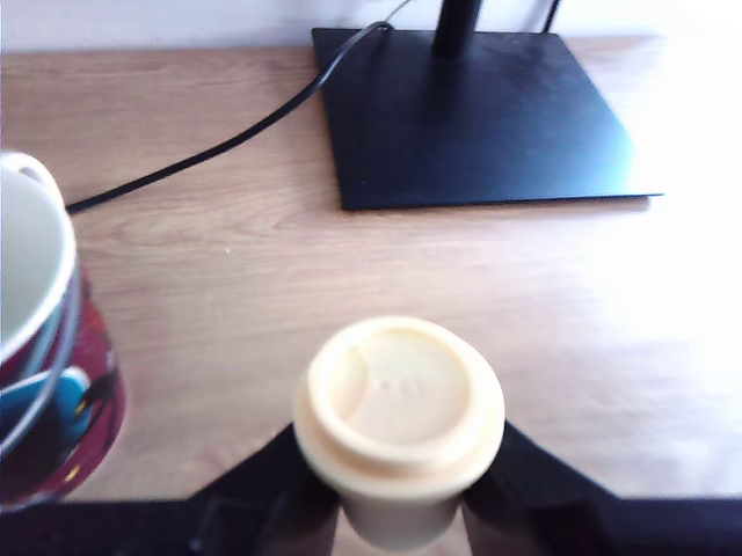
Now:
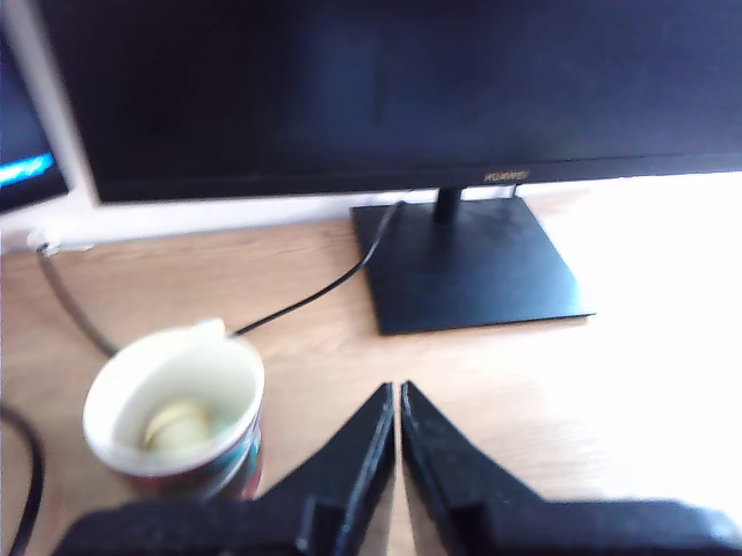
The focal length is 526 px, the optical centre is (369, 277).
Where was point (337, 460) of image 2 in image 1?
on the gripper
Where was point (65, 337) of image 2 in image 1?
out of view
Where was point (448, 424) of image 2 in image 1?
on the gripper
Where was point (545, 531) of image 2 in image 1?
on the gripper
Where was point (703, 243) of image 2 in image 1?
out of view
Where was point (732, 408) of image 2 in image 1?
out of view
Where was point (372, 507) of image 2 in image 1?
on the gripper
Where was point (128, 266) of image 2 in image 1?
out of view
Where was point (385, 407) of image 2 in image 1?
on the gripper
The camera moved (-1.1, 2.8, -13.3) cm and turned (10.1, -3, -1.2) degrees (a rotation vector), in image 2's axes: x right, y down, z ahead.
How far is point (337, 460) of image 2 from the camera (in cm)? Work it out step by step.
In image 1: it moves with the camera, so can't triangulate
Depth ≈ 9.1 cm
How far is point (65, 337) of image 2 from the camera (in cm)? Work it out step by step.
In image 1: out of view, so can't triangulate
Depth ≈ 35.6 cm
